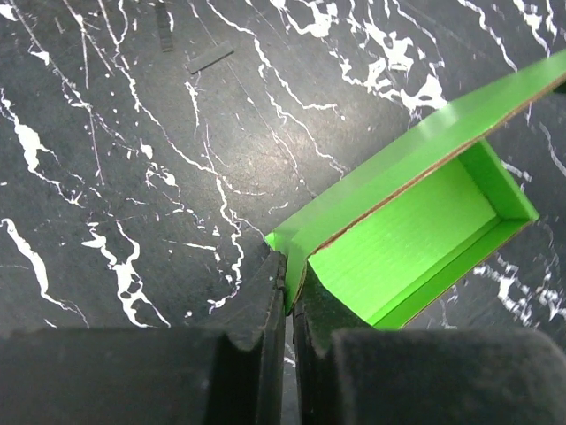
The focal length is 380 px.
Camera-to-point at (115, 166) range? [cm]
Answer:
23.2
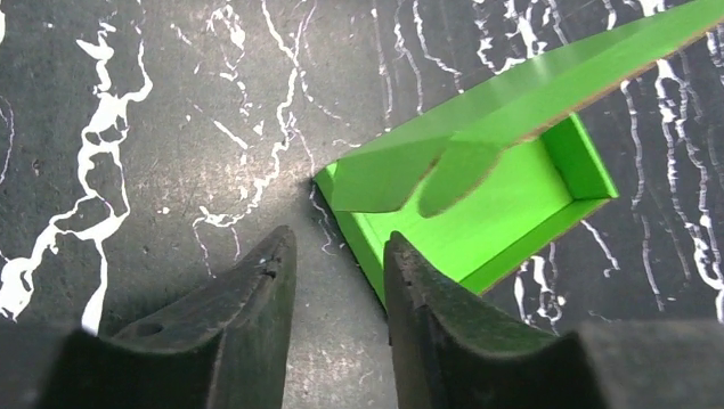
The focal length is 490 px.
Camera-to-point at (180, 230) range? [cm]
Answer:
19.6
